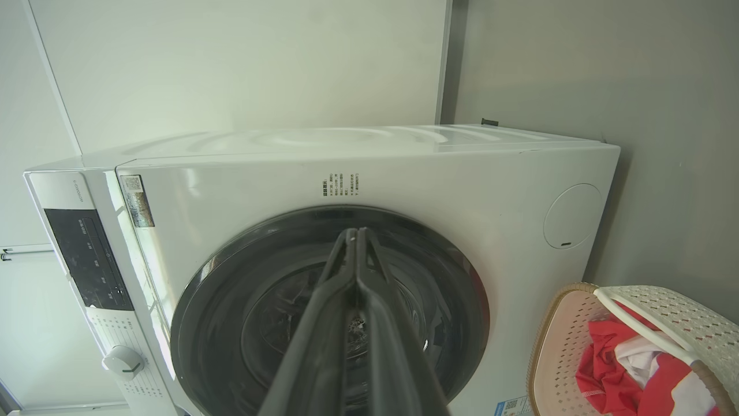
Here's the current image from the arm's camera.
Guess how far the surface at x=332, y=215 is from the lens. 15.1 inches
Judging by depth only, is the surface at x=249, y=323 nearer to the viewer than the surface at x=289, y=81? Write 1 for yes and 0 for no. 1
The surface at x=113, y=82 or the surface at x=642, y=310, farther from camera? The surface at x=113, y=82
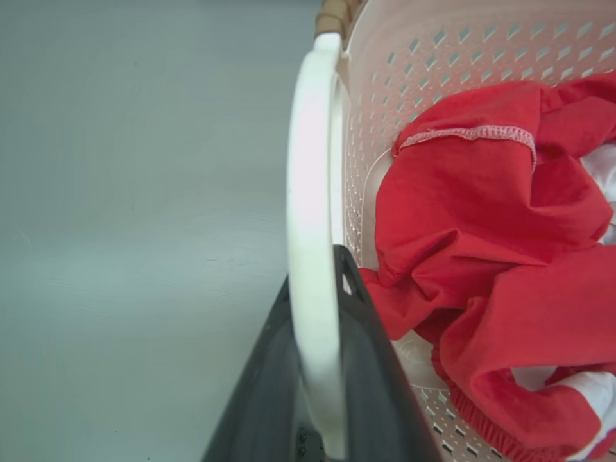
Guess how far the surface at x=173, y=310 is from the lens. 14.2 inches
